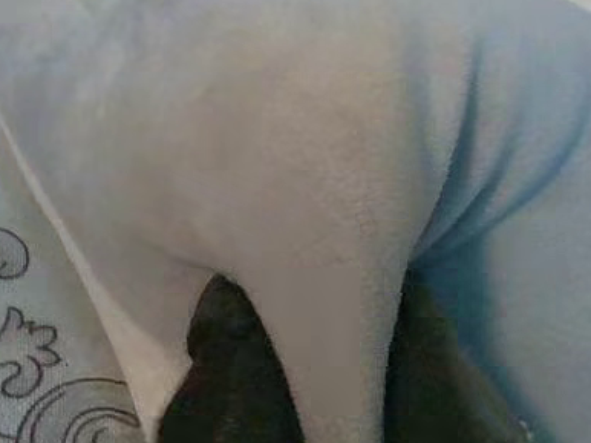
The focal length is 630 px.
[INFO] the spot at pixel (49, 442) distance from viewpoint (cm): 13.7
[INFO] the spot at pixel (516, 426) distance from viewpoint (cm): 6.2
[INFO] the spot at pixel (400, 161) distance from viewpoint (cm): 8.0
